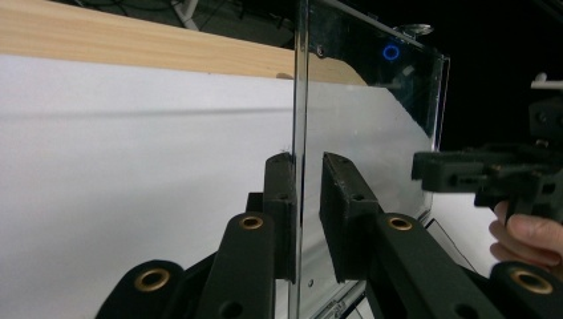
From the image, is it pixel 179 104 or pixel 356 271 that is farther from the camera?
pixel 179 104

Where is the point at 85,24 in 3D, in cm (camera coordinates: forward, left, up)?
(24.2, 16.5, 11.4)

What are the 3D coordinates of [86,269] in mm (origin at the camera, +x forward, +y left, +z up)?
(124, 84, -48)

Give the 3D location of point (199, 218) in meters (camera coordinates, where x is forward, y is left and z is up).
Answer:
(0.169, 0.047, -0.035)

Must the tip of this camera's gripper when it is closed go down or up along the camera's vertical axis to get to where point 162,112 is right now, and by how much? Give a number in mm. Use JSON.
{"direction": "up", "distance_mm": 39}

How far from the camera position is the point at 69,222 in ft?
0.43

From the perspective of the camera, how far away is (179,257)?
0.489ft

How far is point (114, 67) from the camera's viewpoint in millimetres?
203

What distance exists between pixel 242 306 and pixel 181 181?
14.1 cm

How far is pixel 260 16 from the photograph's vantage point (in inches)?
91.17

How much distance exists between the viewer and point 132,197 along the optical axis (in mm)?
154

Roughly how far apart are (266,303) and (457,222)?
0.40 m

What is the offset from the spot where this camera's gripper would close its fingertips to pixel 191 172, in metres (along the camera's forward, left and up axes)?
(0.073, 0.068, -0.002)

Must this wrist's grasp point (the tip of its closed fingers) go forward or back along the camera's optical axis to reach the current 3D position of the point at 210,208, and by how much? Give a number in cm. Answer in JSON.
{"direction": "forward", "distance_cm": 6.5}

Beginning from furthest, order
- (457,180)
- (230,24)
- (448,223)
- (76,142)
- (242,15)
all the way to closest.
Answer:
(242,15) > (230,24) > (448,223) > (457,180) > (76,142)

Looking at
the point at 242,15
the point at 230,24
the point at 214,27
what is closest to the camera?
the point at 214,27

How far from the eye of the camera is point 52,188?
0.14 m

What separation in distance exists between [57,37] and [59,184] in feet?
0.48

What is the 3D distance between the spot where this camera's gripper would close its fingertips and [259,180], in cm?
10.7

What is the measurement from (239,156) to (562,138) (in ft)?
0.82

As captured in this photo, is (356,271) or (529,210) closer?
(356,271)

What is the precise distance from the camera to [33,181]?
133 mm

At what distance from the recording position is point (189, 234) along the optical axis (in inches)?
6.29

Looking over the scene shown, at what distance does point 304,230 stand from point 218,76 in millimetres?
197

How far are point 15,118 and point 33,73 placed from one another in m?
0.04

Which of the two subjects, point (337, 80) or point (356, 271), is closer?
point (356, 271)

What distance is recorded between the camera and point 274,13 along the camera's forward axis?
240.4 centimetres
